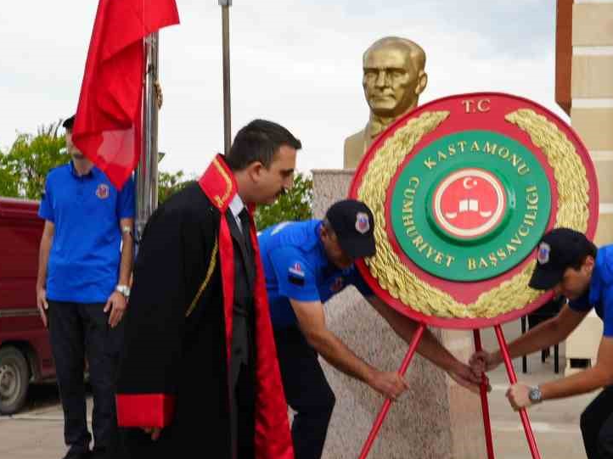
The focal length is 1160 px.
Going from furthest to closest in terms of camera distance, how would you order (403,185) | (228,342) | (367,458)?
(367,458) → (403,185) → (228,342)

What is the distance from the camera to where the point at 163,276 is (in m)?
3.88

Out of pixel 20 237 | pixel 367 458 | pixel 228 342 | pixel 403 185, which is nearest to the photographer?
pixel 228 342

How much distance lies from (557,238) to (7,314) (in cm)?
705

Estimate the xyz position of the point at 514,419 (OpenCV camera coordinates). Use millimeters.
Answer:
(1527, 1397, 8362)

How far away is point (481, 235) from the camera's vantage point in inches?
187

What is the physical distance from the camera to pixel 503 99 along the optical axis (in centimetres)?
474

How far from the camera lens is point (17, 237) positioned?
35.3 ft

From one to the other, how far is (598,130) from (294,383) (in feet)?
23.0

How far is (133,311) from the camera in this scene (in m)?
3.89

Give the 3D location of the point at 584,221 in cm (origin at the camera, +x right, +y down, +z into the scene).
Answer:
(112, -3, 462)

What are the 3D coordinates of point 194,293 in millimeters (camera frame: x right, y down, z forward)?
(-371, 218, 3951)

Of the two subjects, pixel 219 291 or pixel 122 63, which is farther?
pixel 122 63

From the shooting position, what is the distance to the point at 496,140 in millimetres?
4765

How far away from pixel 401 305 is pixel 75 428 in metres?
2.77

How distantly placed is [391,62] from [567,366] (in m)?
6.20

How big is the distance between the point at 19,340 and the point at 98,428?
13.7ft

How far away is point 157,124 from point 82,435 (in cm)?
183

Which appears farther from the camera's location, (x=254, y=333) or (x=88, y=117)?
(x=88, y=117)

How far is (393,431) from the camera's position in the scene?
19.2ft

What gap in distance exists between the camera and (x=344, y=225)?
4.56 metres

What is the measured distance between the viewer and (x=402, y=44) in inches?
251

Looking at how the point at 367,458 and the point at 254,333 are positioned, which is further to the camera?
the point at 367,458
